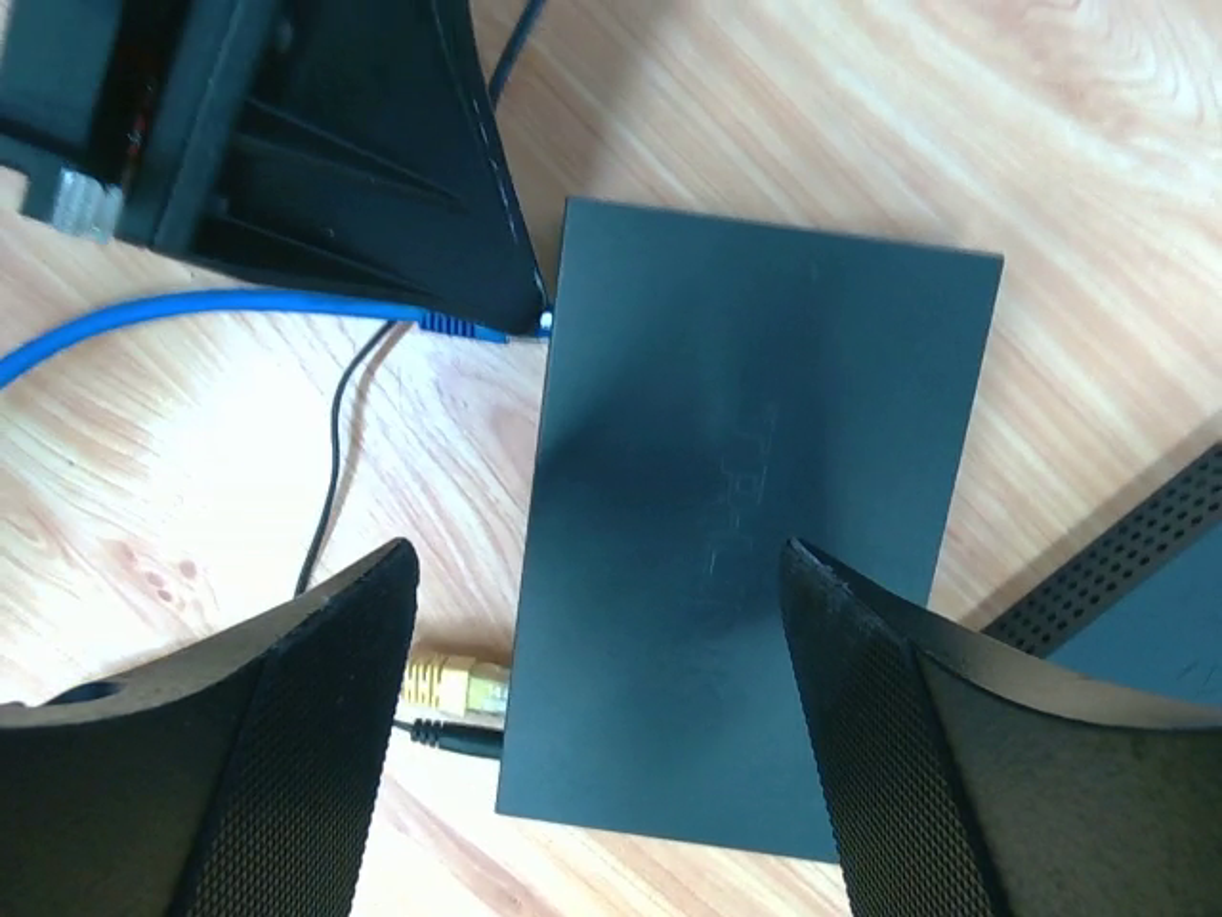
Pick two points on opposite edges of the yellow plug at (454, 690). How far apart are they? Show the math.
Real span ≈ 1.7 cm
Edges: (452, 715), (459, 658)
Apparent span = √((459 − 452)² + (715 − 658)²) = 57 px
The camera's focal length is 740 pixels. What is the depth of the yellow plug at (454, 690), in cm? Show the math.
Depth = focal length × real span / apparent span = 740 × 1.7 / 57 = 22.1 cm
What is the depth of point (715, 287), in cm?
16.8
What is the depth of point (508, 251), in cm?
15.7
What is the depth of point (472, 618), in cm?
21.3
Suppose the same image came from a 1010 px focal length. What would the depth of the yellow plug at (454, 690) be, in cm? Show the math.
Depth = focal length × real span / apparent span = 1010 × 1.7 / 57 = 30.1 cm
